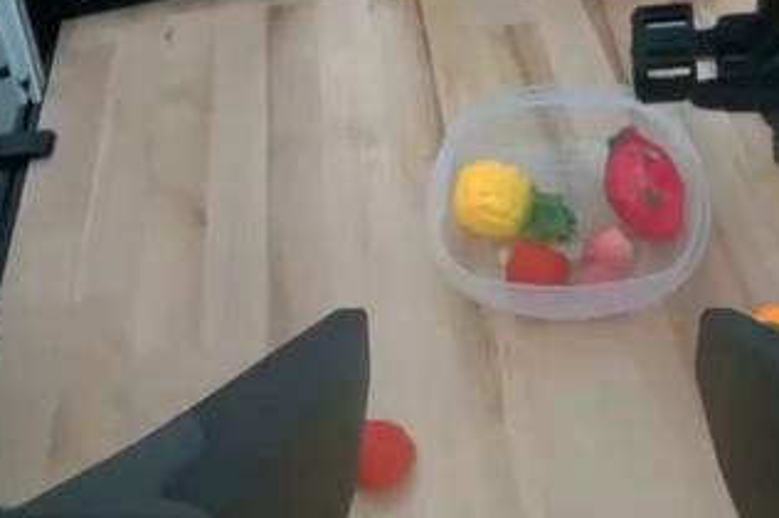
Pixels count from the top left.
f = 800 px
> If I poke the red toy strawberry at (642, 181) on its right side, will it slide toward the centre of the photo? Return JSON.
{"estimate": "yes"}
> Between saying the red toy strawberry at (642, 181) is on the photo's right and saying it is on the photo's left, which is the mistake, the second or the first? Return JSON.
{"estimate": "the second"}
